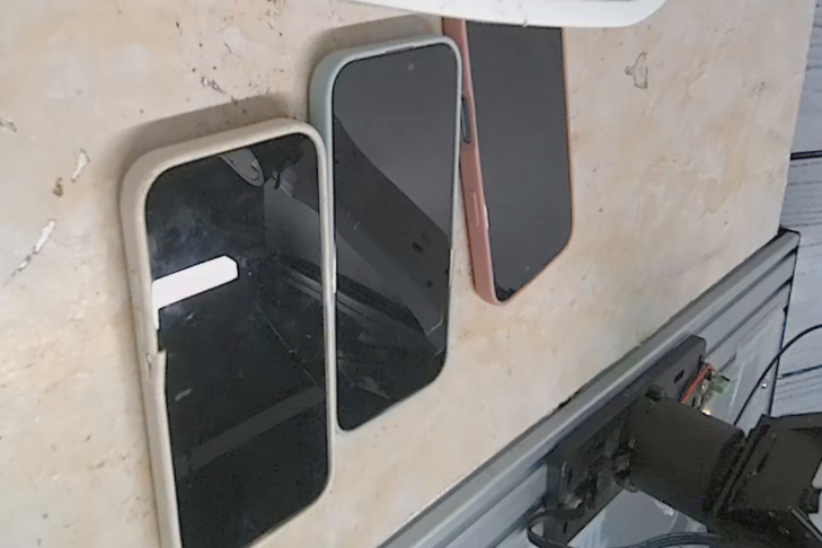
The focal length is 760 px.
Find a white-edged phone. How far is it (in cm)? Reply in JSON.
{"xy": [224, 201], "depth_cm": 24.3}
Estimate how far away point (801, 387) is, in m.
0.71
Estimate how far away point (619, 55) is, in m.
0.41
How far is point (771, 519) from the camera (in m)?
0.42
